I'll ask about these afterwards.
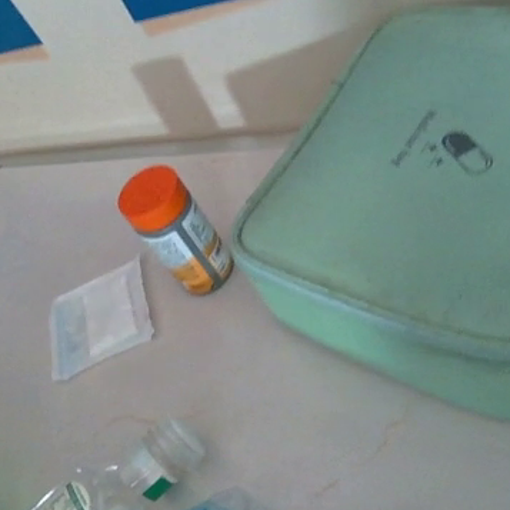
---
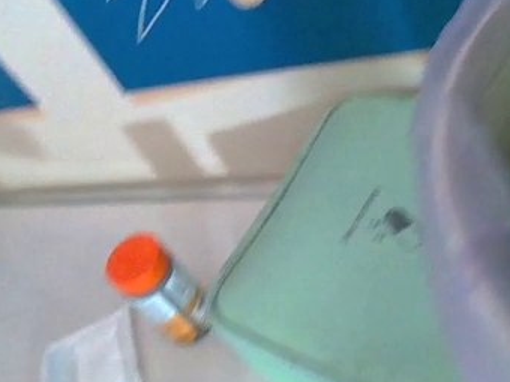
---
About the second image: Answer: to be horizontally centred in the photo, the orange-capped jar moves right.
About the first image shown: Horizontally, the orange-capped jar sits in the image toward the left.
